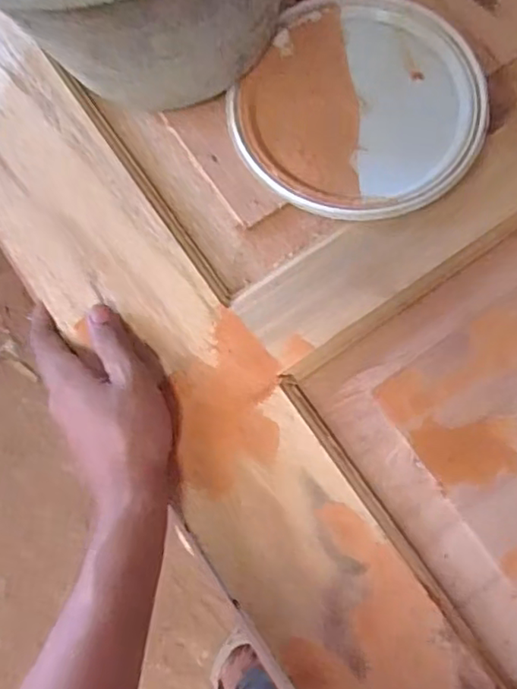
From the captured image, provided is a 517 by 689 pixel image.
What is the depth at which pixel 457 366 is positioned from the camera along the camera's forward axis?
39.7cm

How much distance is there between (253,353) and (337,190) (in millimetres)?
126

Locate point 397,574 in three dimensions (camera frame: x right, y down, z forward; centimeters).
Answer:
(8.3, 13.7, 35.6)

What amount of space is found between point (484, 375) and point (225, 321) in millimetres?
173

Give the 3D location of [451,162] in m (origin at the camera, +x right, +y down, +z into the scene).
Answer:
(0.132, -0.124, 0.422)

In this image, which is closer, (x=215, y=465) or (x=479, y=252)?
(x=215, y=465)

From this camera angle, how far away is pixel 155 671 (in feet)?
3.93

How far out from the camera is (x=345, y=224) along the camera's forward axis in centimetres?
42.7

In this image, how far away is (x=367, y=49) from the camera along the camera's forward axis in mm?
453

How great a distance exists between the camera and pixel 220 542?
36.0 cm

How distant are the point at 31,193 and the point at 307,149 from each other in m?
0.19

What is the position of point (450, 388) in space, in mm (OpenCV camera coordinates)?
(125, 29, 394)

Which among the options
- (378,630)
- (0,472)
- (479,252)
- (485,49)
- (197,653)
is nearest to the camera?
(378,630)

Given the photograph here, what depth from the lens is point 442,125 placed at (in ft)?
1.42

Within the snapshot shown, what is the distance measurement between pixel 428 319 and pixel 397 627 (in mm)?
195

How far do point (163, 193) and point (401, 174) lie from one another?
0.17m

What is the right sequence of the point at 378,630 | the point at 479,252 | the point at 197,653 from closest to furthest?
the point at 378,630, the point at 479,252, the point at 197,653

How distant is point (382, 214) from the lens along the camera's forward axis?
41.8 centimetres

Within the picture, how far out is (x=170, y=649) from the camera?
121.9 centimetres

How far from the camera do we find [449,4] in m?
0.47

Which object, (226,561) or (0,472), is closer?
(226,561)

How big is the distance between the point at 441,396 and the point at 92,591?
24.0 cm
